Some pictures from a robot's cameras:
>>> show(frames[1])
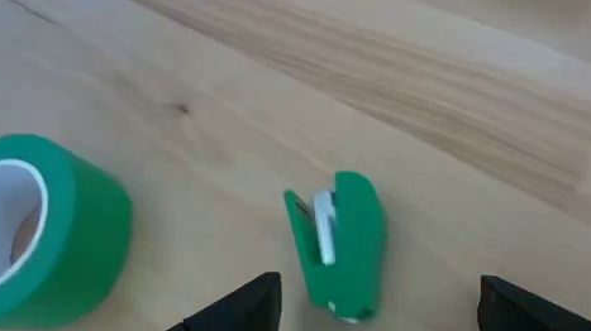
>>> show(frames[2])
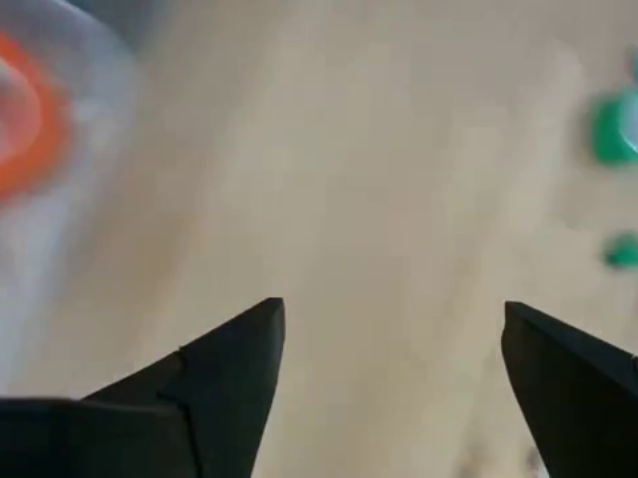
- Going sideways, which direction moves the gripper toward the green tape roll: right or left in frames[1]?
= left
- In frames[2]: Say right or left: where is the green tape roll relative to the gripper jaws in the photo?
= right
